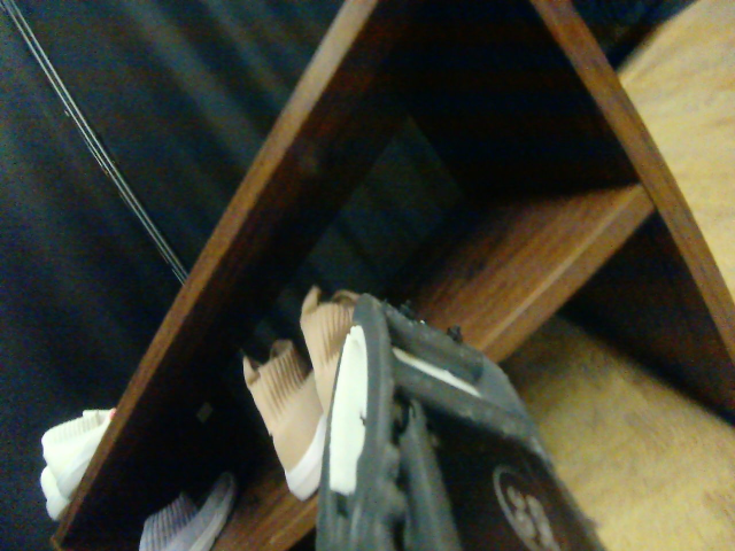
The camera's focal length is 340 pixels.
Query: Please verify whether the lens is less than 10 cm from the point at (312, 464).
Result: no
